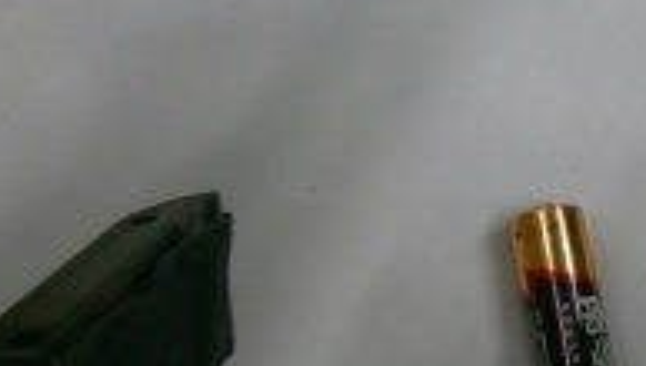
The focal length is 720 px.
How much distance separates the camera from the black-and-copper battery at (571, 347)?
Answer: About 0.115 metres
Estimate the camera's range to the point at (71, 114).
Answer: About 0.150 metres
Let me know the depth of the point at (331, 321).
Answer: About 0.135 metres
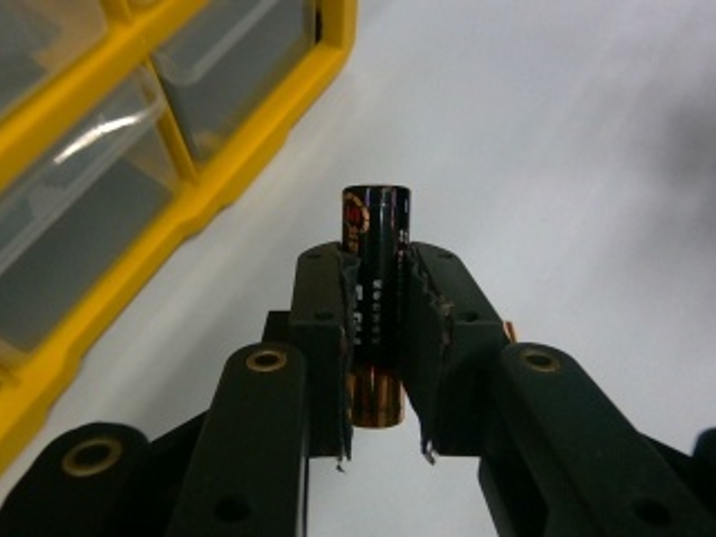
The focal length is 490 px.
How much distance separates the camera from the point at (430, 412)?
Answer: About 0.074 metres
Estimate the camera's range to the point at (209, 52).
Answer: About 0.185 metres
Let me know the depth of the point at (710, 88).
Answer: About 0.329 metres
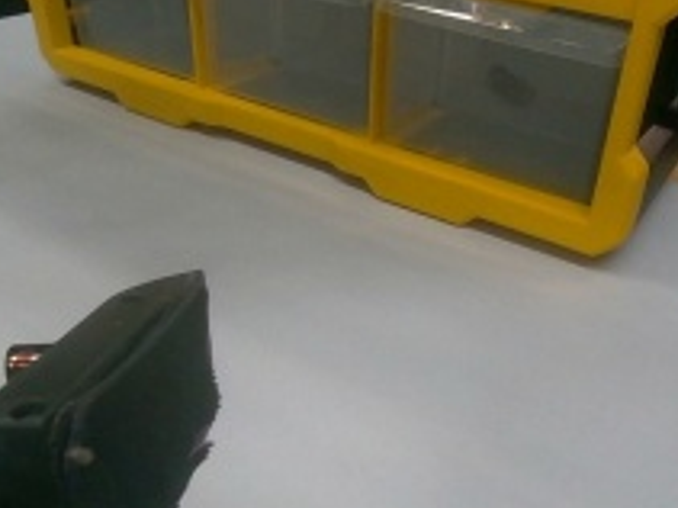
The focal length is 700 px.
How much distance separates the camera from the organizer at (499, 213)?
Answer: About 0.318 metres
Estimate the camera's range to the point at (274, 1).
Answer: About 0.362 metres
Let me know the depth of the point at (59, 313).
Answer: About 0.279 metres
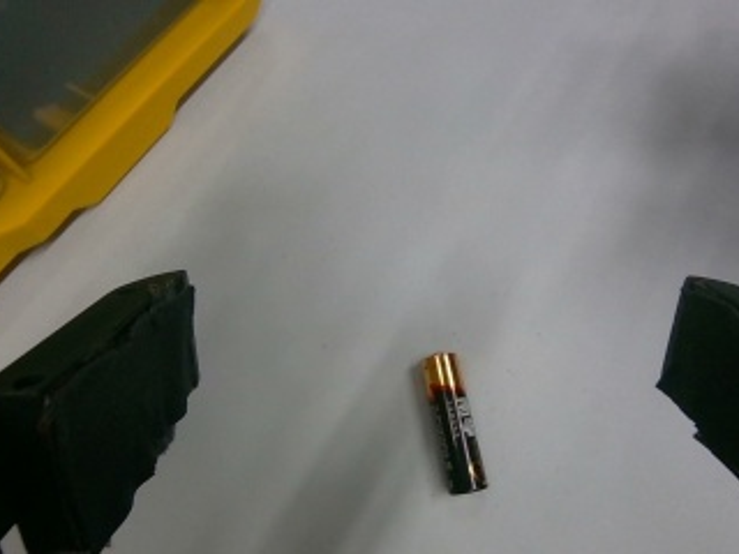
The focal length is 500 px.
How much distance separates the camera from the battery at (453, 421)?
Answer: About 0.174 metres
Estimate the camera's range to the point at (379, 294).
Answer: About 0.204 metres
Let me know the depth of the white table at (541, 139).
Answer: About 0.238 metres
